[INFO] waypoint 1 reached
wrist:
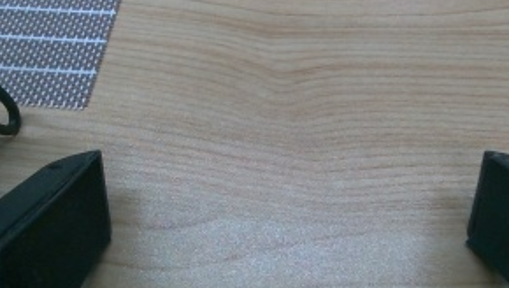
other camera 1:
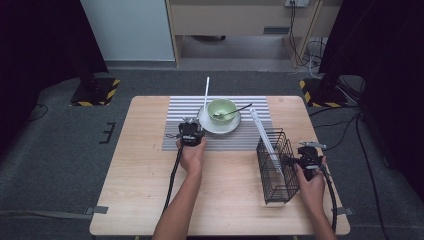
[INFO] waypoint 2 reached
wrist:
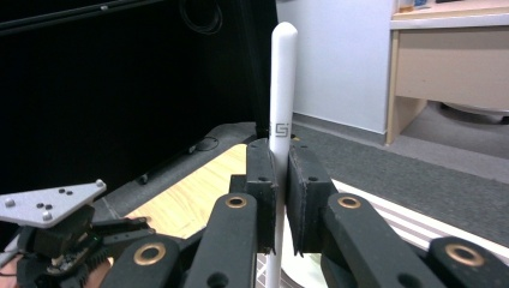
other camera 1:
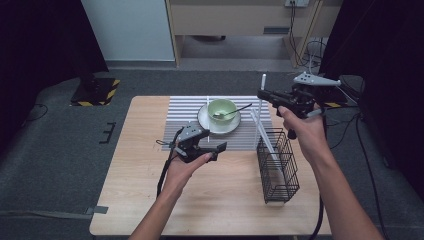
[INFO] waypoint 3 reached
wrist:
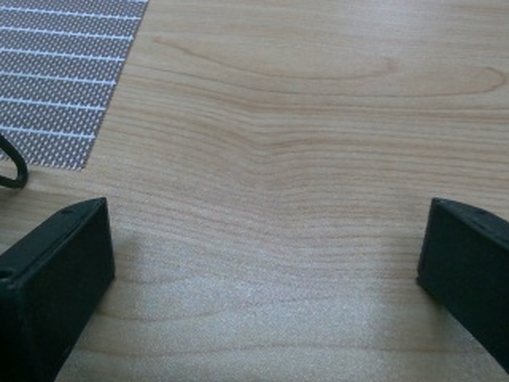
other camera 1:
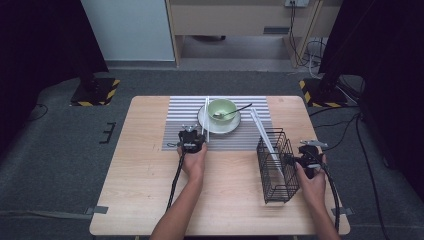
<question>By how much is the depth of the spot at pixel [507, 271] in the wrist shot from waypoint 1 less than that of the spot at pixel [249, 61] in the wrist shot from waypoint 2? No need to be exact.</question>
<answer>145cm</answer>
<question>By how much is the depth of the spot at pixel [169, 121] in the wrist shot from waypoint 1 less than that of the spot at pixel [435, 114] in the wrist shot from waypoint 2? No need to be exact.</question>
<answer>160cm</answer>
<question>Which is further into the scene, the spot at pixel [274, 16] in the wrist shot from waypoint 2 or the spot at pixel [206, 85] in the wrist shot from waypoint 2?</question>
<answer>the spot at pixel [206, 85] in the wrist shot from waypoint 2</answer>
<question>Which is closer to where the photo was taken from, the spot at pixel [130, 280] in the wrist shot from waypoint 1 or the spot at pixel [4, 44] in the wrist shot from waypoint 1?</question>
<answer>the spot at pixel [130, 280] in the wrist shot from waypoint 1</answer>
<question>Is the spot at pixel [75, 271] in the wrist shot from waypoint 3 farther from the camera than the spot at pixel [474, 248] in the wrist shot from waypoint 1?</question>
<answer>no</answer>
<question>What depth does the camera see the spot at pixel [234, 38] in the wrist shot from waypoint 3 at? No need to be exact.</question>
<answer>roughly 14cm</answer>
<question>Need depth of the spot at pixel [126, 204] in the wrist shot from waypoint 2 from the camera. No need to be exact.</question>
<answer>roughly 149cm</answer>
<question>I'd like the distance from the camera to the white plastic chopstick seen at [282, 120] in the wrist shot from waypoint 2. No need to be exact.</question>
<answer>roughly 9cm</answer>
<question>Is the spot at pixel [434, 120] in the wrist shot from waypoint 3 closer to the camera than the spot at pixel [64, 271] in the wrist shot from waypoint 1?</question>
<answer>no</answer>
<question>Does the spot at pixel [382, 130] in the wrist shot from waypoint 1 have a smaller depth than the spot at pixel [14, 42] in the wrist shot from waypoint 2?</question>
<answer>yes</answer>
